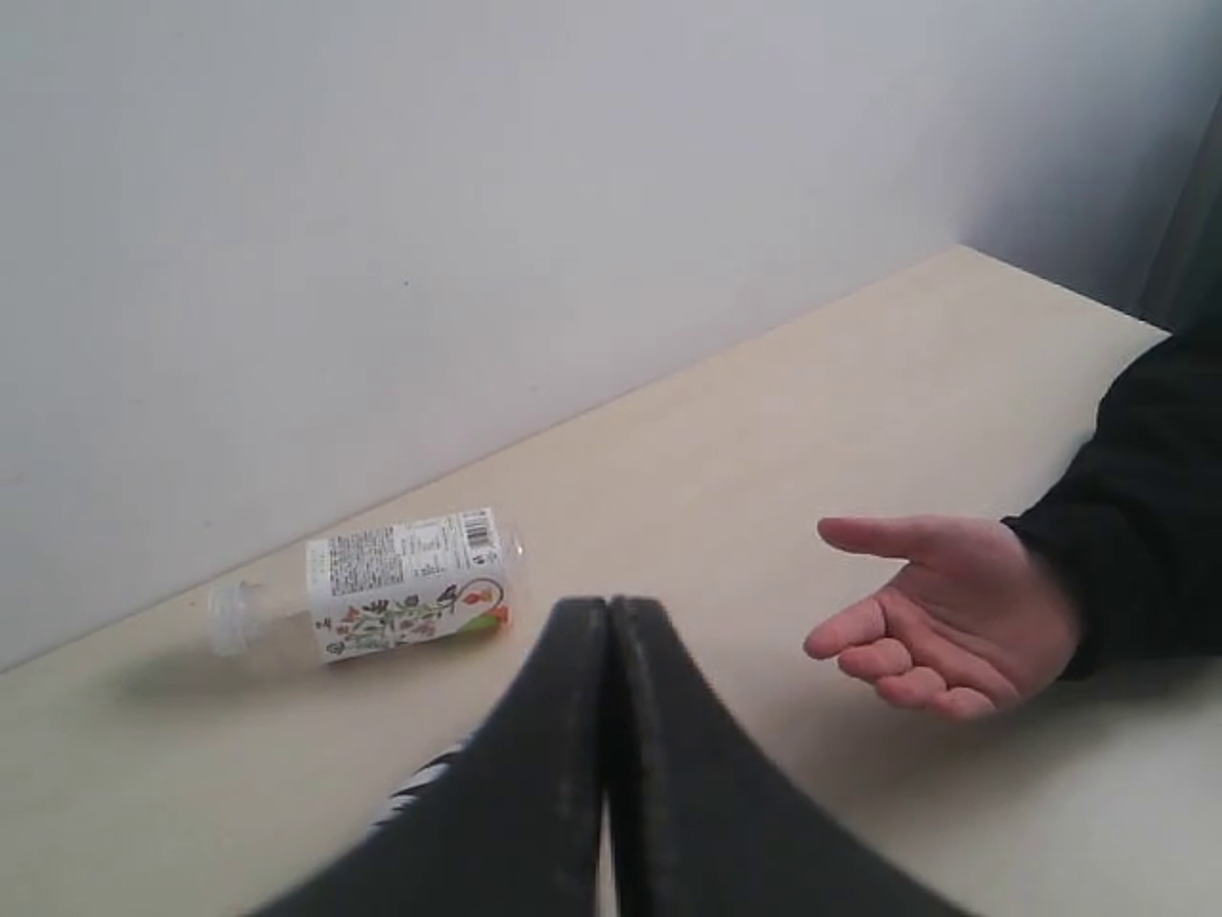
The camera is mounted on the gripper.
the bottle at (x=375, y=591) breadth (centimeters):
6.9
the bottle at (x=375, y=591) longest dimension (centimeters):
17.6
